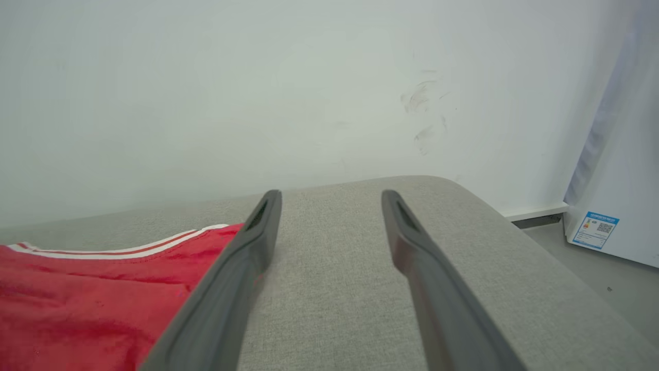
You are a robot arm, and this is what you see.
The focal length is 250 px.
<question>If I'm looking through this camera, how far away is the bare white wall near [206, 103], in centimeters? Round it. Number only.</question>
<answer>53</answer>
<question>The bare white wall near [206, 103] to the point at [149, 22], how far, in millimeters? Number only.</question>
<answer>169</answer>
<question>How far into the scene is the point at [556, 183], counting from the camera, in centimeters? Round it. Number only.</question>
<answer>78</answer>
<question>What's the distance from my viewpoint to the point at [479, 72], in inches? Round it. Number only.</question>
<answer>23</answer>
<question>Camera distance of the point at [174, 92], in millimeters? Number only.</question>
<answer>512</answer>
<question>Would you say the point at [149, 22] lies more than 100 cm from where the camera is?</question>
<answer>No.</answer>
